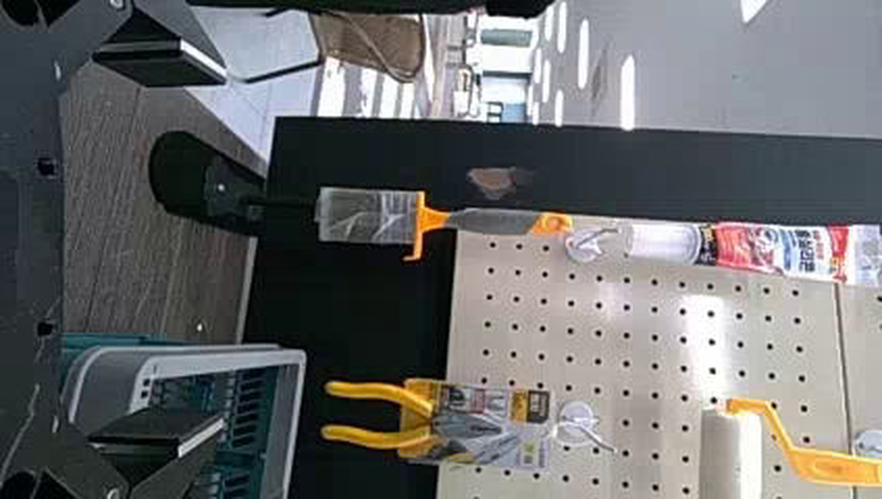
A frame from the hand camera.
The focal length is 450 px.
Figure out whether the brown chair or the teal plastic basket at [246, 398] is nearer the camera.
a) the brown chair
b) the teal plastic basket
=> b
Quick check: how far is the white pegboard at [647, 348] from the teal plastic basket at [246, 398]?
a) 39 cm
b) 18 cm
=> a
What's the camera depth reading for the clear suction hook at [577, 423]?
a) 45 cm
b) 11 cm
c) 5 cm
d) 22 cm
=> a
